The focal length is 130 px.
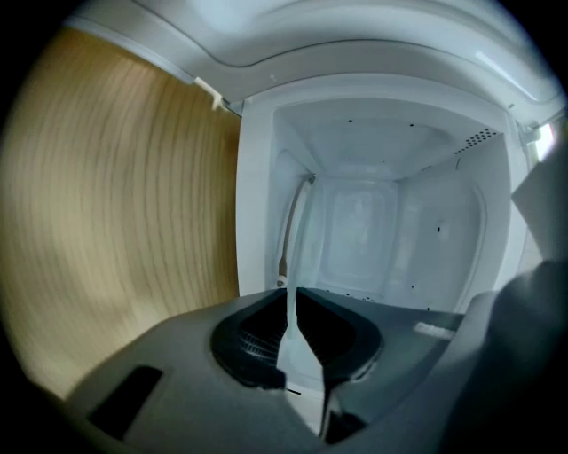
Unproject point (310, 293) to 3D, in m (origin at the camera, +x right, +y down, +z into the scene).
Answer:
(0.016, 0.050, 0.089)

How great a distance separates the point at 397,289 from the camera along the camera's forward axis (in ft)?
0.715

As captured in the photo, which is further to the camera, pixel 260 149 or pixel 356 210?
pixel 356 210

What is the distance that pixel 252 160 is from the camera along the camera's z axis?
0.086 metres

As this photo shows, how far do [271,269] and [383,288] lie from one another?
318mm

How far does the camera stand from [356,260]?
11.88 inches

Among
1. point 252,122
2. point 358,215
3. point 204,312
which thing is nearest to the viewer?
point 204,312

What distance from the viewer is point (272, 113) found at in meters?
0.076

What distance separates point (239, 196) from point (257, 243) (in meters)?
0.037

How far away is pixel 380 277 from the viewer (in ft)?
0.922

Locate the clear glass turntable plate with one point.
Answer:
[294,258]

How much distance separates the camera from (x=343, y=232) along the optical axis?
0.308 metres

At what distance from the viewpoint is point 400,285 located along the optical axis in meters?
0.211

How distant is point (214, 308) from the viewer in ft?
0.218

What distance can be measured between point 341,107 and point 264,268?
12.4 cm

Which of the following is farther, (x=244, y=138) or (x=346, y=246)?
(x=346, y=246)

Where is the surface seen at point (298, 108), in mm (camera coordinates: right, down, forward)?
(7, -78, 74)

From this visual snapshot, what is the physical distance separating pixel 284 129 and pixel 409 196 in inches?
10.83
